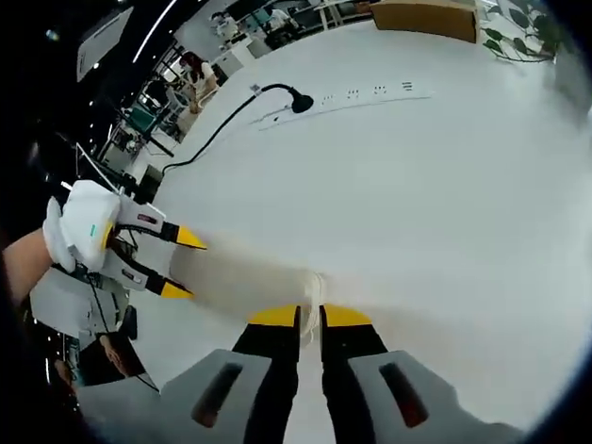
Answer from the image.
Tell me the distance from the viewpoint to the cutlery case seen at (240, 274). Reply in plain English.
The cutlery case seen at (240, 274) appears at a camera distance of 8.8 inches.
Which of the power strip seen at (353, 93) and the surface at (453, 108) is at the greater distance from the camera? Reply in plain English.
Of the power strip seen at (353, 93) and the surface at (453, 108), the more distant from the viewpoint is the power strip seen at (353, 93).
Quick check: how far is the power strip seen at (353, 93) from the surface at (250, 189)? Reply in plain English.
Going straight from the power strip seen at (353, 93) to the surface at (250, 189) covers 8.5 inches.
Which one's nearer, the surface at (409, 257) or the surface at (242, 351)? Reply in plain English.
Between the surface at (409, 257) and the surface at (242, 351), the one closer to the camera is the surface at (242, 351).
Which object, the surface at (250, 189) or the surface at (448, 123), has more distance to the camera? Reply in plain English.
Comparing how far the surface at (250, 189) and the surface at (448, 123) are from the camera, the farther is the surface at (250, 189).
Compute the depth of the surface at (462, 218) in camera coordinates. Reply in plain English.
Along the camera's viewing axis, the surface at (462, 218) is 5.0 inches out.
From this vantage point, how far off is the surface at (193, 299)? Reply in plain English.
The surface at (193, 299) lies at roughly 10.0 inches from the camera.
